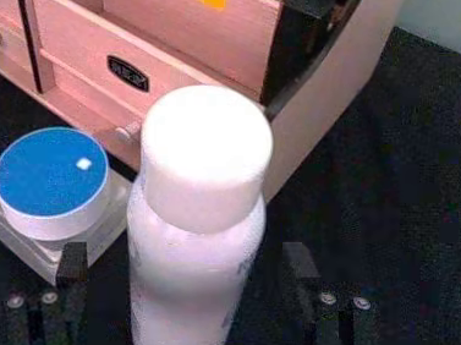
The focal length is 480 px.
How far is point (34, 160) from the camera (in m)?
0.231
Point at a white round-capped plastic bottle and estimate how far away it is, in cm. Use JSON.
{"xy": [196, 212], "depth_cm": 12.7}
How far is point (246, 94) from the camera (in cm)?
28.2
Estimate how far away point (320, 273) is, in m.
0.251
